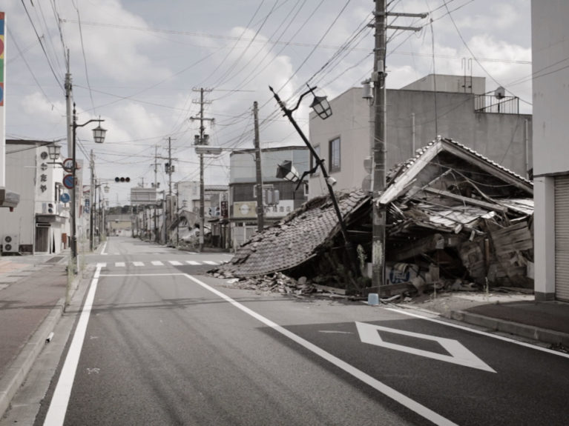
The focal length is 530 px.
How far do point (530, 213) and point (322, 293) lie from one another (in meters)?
6.53

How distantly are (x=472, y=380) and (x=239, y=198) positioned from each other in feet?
163

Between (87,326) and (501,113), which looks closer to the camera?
(87,326)

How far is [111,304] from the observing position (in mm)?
12706

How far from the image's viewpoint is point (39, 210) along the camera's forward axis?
39541 millimetres

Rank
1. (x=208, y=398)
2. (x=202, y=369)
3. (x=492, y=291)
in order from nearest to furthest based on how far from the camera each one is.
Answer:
1. (x=208, y=398)
2. (x=202, y=369)
3. (x=492, y=291)

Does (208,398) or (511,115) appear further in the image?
(511,115)

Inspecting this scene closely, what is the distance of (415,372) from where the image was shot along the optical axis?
645 centimetres

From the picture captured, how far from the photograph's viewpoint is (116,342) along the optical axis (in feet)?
26.4

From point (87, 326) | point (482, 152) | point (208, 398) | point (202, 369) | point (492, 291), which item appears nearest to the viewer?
point (208, 398)

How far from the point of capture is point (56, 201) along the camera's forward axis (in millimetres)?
43309

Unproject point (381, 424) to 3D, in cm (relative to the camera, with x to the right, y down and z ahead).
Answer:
(85, 185, 464)

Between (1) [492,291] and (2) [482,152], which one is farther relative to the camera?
(2) [482,152]

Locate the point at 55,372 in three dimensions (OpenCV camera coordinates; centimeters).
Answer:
(-285, 198, 641)

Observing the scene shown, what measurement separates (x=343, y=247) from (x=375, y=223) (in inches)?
139

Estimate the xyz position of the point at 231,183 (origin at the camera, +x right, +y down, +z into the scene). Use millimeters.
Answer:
(-5643, -3174, 55928)

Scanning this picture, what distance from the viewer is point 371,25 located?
1520cm

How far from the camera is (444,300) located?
1272 centimetres

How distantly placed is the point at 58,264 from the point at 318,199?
1466 centimetres

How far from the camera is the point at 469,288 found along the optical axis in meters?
14.6

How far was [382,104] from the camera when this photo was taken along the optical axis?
47.7 feet

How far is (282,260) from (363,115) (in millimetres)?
10478

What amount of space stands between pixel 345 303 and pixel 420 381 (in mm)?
7515
